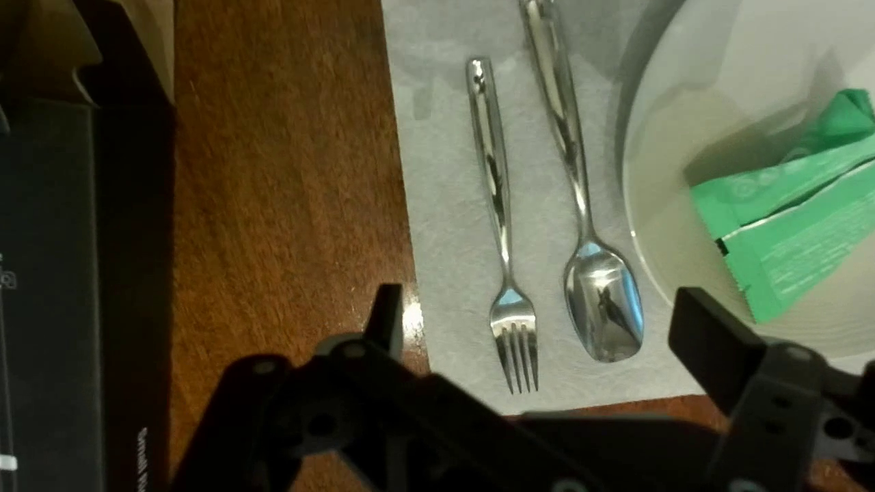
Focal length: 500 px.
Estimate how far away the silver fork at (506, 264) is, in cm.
27.9
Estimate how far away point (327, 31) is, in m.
0.25
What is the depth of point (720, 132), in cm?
25.2
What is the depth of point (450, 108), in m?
0.26
